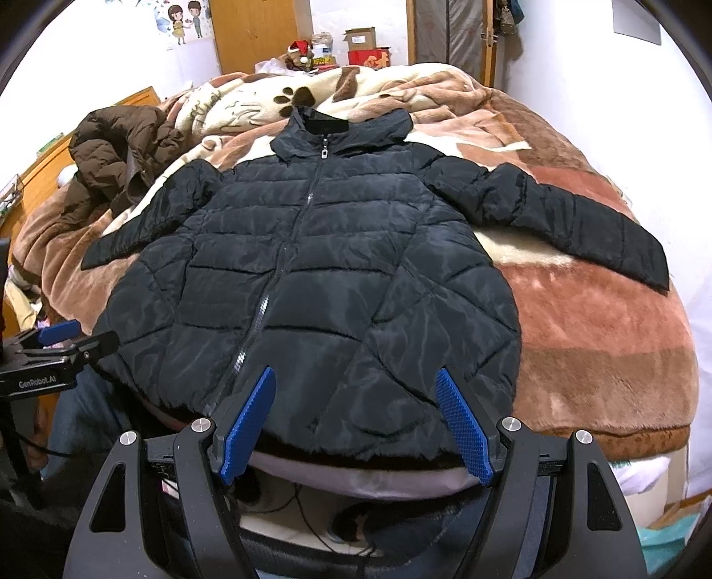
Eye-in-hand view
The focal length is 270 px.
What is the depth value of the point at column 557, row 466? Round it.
About 2 inches
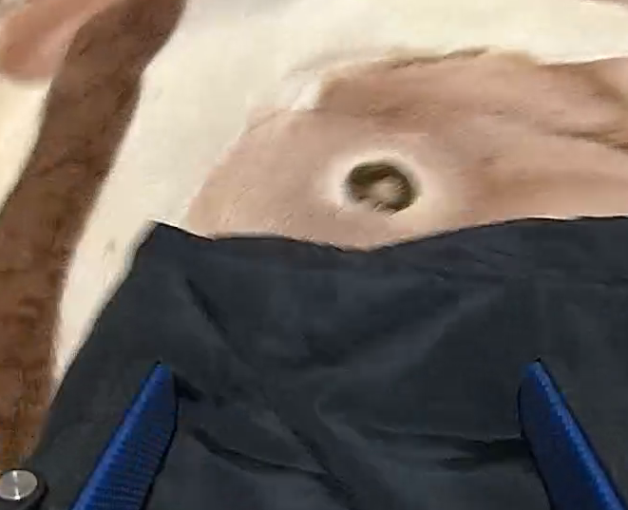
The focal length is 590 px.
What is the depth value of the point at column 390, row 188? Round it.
About 10 inches
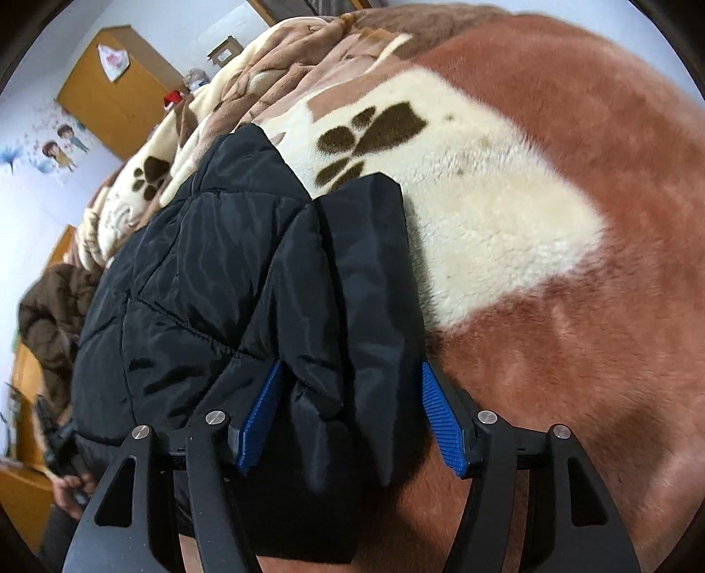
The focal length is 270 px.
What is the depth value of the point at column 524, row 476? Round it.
About 3 inches
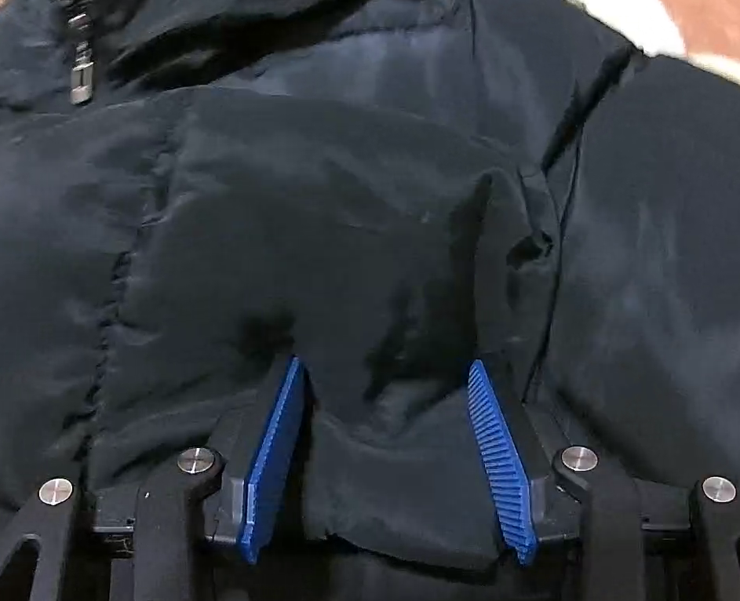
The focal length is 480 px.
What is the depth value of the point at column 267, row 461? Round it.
About 3 inches
